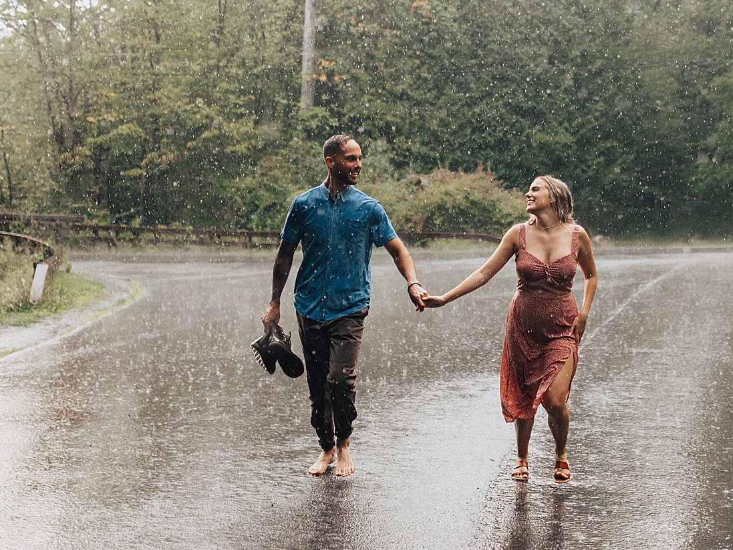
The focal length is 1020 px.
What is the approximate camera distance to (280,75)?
4027 cm

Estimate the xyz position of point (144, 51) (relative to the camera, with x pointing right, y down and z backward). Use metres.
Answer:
(-7.58, -7.69, -35.58)

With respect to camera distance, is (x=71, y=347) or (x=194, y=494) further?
(x=71, y=347)

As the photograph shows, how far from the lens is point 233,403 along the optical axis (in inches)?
333

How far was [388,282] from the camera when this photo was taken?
19.8m

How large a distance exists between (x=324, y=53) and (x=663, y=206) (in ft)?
71.4

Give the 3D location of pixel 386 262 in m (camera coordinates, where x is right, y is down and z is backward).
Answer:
(0.52, -0.31, -25.79)

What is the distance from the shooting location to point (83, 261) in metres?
26.7

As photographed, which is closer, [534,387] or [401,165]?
[534,387]

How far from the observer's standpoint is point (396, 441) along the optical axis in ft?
23.3

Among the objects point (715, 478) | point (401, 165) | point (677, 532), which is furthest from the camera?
point (401, 165)

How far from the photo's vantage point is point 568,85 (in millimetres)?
47376

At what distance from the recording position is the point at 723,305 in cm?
1539

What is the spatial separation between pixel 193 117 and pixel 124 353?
81.8 feet

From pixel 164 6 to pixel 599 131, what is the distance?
74.1 feet

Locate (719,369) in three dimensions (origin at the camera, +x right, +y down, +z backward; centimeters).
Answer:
(352, 94, -993)

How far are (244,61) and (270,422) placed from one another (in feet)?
108

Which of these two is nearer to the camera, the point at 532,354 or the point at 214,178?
the point at 532,354

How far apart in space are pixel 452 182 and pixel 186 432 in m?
27.5

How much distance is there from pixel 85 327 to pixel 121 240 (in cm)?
1937

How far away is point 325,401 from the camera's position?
632 centimetres

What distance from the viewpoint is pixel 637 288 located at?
18146mm

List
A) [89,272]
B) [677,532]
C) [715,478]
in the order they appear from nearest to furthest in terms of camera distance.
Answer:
[677,532], [715,478], [89,272]
